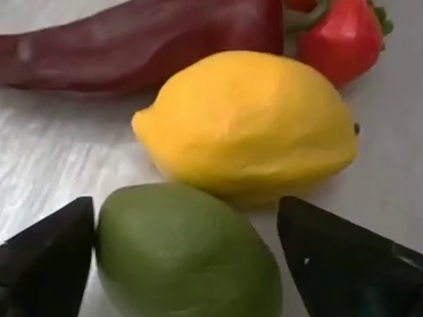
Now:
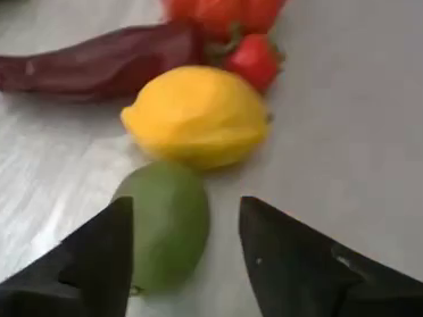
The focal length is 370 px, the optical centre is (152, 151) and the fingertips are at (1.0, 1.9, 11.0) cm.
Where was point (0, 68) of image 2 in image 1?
out of view
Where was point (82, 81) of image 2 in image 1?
[99, 69]
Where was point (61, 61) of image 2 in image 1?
[71, 41]
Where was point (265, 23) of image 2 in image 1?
out of view
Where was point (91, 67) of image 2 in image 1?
[114, 49]
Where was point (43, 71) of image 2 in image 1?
[44, 55]
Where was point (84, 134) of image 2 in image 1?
[103, 139]
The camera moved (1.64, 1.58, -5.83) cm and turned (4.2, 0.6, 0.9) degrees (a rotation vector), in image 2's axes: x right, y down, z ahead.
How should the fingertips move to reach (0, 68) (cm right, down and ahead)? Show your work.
Match in image 1: out of view, so can't triangulate
Depth ~ 20.0 cm
Right of the camera = (x - centre x) * depth / focal length = (0 - 152) * 20.0 / 370 = -8.2 cm
Down from the camera = (y - centre y) * depth / focal length = (68 - 151) * 20.0 / 370 = -4.5 cm
From the fingertips = (right, down, depth) - fingertips = (-8.2, -4.5, 20.0) - (1.0, 1.9, 11.0) = (-9.2, -6.4, 9.0) cm
Between the fingers? no
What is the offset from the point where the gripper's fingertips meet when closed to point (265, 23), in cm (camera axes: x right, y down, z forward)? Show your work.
Match in image 1: out of view, so can't triangulate
Depth ~ 20.1 cm
Right of the camera = (x - centre x) * depth / focal length = (265 - 152) * 20.1 / 370 = 6.1 cm
Down from the camera = (y - centre y) * depth / focal length = (23 - 151) * 20.1 / 370 = -7.0 cm
From the fingertips = (right, down, depth) - fingertips = (6.1, -7.0, 20.1) - (1.0, 1.9, 11.0) = (5.1, -8.9, 9.1) cm
Between the fingers? no
